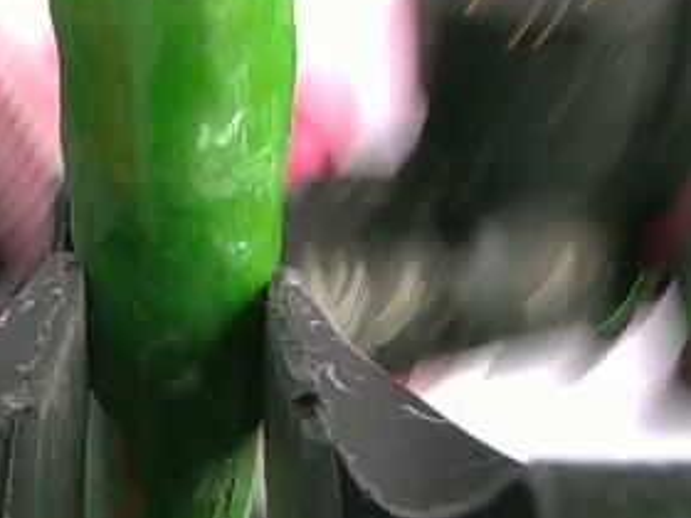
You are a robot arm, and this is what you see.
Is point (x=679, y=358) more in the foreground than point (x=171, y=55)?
nope
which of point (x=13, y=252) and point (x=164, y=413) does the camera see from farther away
point (x=13, y=252)
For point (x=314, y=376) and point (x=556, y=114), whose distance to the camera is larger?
point (x=556, y=114)
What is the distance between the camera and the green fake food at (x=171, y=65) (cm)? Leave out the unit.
11.2
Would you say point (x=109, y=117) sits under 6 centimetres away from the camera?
nope
